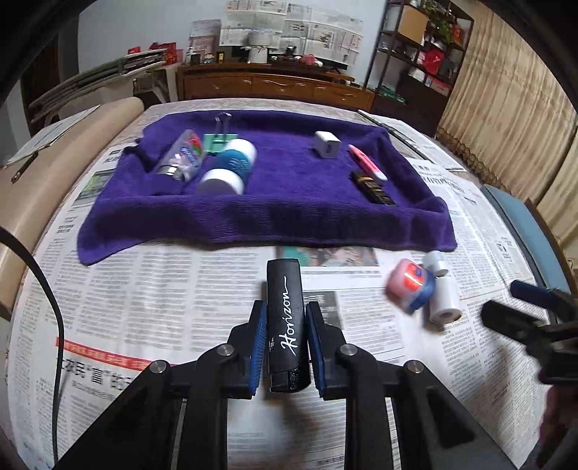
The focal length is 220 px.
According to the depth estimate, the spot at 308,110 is 41.1 centimeters from the camera.
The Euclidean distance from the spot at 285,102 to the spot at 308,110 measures 7.1 centimeters.
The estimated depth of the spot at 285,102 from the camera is 43.6 centimeters.
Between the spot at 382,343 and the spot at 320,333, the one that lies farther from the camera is the spot at 382,343.
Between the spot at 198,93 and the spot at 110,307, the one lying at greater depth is the spot at 198,93.
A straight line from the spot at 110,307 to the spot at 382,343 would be 19.6 centimeters long.
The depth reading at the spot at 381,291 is 16.1 centimeters.
